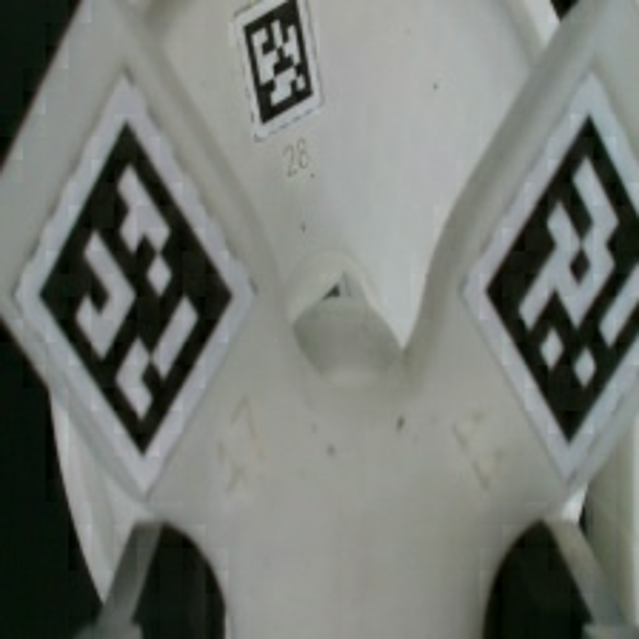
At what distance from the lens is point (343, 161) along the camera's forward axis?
143 millimetres

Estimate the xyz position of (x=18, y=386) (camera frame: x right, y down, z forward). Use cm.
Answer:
(-12.2, 1.6, 18.0)

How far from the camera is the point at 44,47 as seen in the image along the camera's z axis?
0.548ft

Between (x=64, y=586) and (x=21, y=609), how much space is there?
0.064 ft

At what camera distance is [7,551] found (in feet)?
0.611

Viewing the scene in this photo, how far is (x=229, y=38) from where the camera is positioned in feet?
0.453

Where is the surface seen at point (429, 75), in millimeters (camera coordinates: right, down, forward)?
(34, -43, 146)

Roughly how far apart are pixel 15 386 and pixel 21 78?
0.067m

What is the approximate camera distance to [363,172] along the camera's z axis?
14.4 cm

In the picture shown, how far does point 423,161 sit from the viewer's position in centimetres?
14.3

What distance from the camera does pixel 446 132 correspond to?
143 millimetres

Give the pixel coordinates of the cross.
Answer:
(343,318)

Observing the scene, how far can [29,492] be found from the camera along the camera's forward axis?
184 millimetres

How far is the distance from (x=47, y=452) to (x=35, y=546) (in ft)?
0.079
